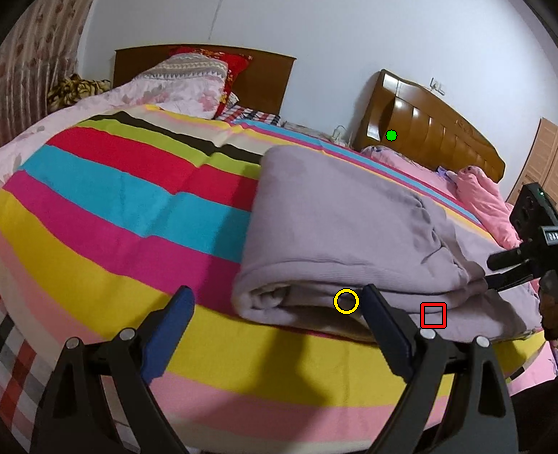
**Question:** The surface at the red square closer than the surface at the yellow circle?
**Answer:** No

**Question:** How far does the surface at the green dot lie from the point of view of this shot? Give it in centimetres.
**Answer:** 143cm

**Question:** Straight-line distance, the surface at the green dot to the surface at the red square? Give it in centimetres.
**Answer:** 166cm

